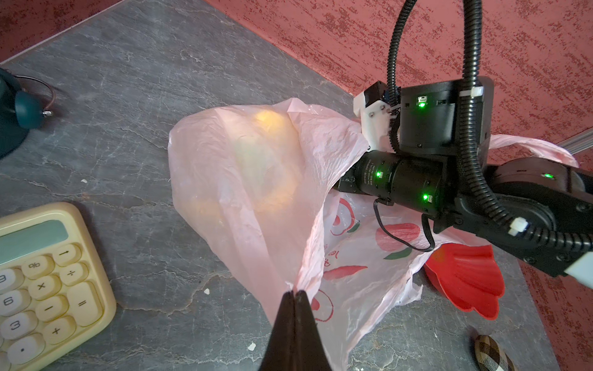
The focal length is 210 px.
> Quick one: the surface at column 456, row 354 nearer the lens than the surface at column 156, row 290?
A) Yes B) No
B) No
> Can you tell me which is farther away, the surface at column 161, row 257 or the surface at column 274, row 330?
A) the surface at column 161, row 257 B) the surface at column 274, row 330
A) the surface at column 161, row 257
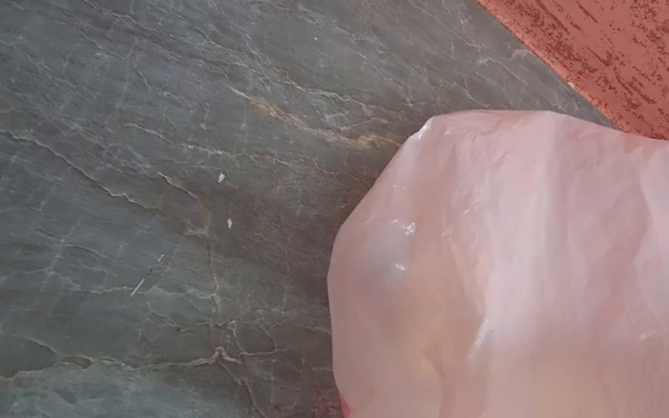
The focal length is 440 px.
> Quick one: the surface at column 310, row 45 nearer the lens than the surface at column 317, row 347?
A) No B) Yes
A) No
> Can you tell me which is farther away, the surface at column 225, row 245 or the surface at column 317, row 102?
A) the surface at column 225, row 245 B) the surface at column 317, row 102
B) the surface at column 317, row 102
